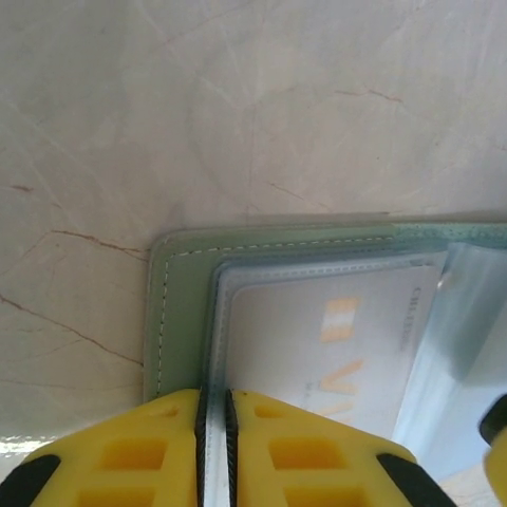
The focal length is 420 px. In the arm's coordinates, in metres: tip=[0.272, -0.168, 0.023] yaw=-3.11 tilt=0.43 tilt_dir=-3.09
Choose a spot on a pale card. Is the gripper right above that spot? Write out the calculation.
Pale card: pixel (325, 339)
Going straight down, the gripper lands at: (214, 408)
Offset right in the image ~ 0.028 m
Offset up in the image ~ 0.010 m
Image right, in the arm's axes = (cos(yaw), sin(yaw)) = (cos(-3.11), sin(-3.11)) = (-1.000, -0.032)
Image up, in the arm's axes = (-sin(yaw), cos(yaw)) = (0.032, -1.000)
Move = offset right * image right + offset up * image up = 0.028 * (-1.000, -0.032) + 0.010 * (0.032, -1.000) = (-0.028, -0.011) m
New position = tip + move = (0.272, -0.168) + (-0.028, -0.011) = (0.244, -0.179) m
Distance to move = sqrt((-0.028)**2 + (-0.011)**2) = 0.030 m
Lined up (within 0.02 m)? 0.030 >= 0.02, so no
